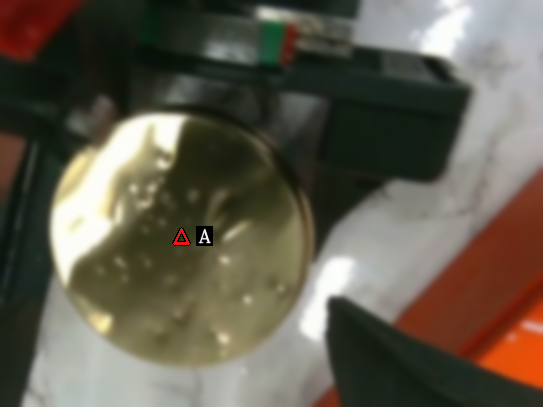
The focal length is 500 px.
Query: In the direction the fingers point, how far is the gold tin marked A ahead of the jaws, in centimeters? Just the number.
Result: 1.7
